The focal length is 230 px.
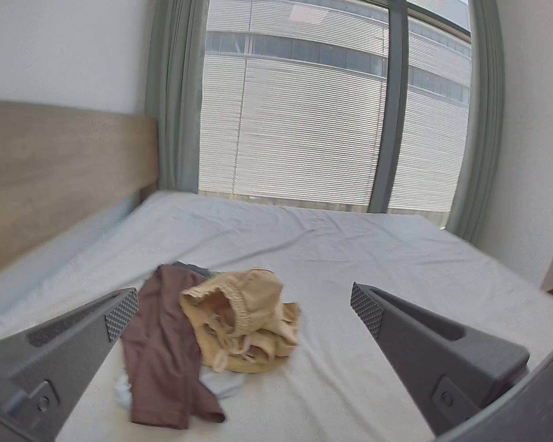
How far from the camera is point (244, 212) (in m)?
1.295

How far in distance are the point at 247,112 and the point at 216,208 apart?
0.694 metres

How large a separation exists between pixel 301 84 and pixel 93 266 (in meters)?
1.561

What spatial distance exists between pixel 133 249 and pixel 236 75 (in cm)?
126.2

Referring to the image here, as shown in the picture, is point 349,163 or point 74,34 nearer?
point 74,34

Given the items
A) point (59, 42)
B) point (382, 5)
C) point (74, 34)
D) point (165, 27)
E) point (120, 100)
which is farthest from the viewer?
point (382, 5)

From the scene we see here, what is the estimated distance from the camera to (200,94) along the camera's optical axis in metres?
1.191

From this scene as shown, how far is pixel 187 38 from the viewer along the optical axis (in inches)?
39.40

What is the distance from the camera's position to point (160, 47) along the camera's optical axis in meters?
1.009

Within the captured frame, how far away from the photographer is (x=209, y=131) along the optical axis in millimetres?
1402

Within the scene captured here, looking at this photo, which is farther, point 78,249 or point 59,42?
point 78,249

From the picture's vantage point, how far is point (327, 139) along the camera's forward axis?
5.133ft

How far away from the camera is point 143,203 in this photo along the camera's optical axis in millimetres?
1112

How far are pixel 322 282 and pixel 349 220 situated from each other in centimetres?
73.5

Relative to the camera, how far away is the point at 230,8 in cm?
113.2

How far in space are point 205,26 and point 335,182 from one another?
1394 mm

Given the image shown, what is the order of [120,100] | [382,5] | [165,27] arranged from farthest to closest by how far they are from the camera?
[382,5] → [165,27] → [120,100]

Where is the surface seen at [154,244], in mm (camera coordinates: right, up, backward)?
(-446, -100, -782)

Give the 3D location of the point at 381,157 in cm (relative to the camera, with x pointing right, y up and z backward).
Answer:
(81.2, 45.3, -165.3)

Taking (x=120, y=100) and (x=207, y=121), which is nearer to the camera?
(x=120, y=100)

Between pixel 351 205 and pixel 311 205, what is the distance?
333 mm

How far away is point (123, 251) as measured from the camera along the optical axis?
68.6 cm

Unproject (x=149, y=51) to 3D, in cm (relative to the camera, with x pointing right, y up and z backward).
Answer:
(-75.4, 101.2, -100.2)
